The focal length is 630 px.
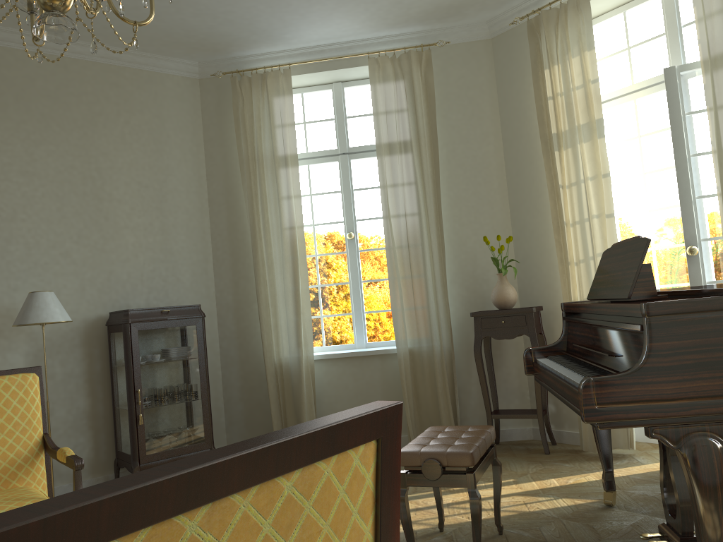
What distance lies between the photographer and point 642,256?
2591mm

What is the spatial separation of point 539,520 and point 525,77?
11.6 ft

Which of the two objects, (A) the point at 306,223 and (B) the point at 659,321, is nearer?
(B) the point at 659,321

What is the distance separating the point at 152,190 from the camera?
214 inches

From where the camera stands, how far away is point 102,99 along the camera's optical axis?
5.26m

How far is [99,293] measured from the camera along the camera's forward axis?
5080 millimetres

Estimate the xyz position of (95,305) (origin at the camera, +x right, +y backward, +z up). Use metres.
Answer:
(-2.14, -5.05, -0.28)

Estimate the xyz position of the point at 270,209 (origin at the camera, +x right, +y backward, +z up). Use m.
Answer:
(-0.80, -5.52, 0.54)

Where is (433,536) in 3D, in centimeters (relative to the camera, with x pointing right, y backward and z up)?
(38, -330, -140)

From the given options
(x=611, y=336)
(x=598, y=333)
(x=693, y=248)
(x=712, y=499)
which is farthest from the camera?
(x=693, y=248)

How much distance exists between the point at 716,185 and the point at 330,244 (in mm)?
3189

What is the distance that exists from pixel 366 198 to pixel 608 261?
10.2ft

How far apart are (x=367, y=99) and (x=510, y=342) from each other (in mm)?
2615

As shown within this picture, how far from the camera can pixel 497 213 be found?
17.8ft

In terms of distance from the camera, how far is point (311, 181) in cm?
597

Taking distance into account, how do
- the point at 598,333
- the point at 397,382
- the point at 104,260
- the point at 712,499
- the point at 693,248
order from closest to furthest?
1. the point at 712,499
2. the point at 598,333
3. the point at 693,248
4. the point at 104,260
5. the point at 397,382

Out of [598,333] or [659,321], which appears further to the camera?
[598,333]

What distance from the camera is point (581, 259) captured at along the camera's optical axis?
4.68 metres

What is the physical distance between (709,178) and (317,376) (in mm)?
3415

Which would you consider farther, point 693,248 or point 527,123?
point 527,123

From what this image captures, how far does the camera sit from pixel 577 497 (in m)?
3.71

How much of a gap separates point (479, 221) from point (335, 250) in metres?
1.38

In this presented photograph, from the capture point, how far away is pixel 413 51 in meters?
5.39
